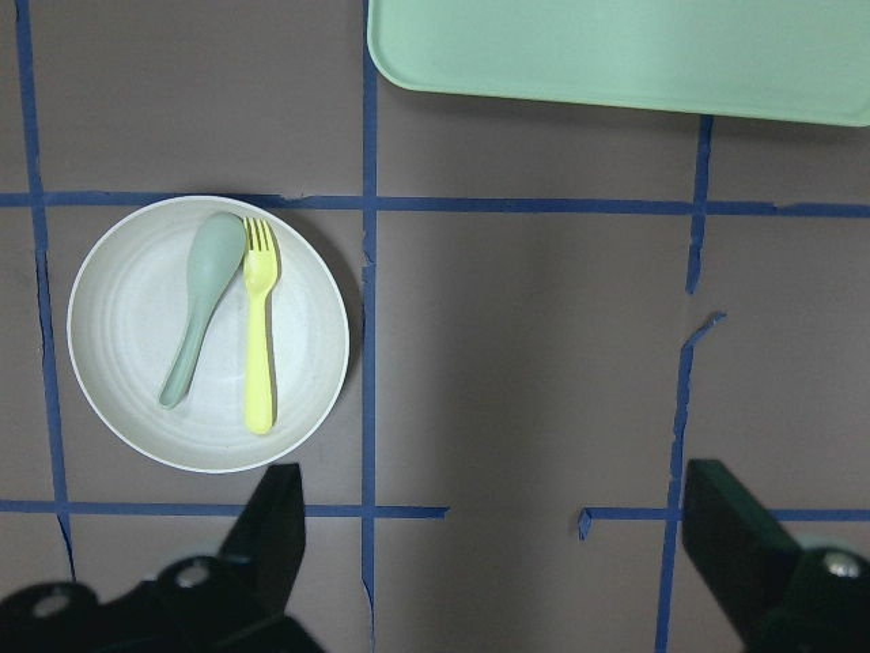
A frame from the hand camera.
Which direction and how far sideways to align the fingertips with the fork at pixel (261, 257) in mm?

149 mm left

What forward advance puts the fingertips level with the fork at pixel (261, 257) in mm?

300 mm

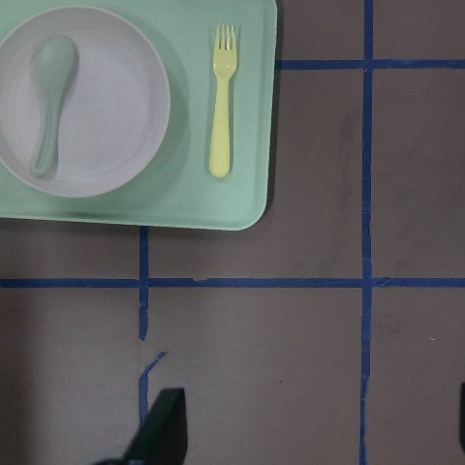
Which direction and how far sideways to align the fingertips with the fork at pixel (225, 48) in mm?

81 mm left

What forward advance puts the fingertips level with the fork at pixel (225, 48) in mm?

347 mm

